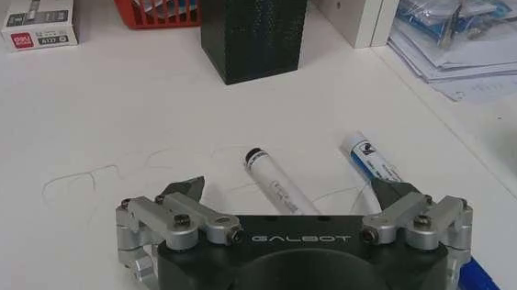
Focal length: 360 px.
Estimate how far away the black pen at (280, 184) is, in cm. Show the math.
Real span ≈ 1.8 cm
Endpoints: (267, 197), (289, 178)
Span in the image = √((289 - 267)² + (197 - 178)²) = 29 px
Distance from the camera = focal length · real span / span in the image = 360 · 1.8 / 29 = 22.3 cm
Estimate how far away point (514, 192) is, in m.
0.239
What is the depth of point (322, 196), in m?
0.226
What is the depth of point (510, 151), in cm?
26.9
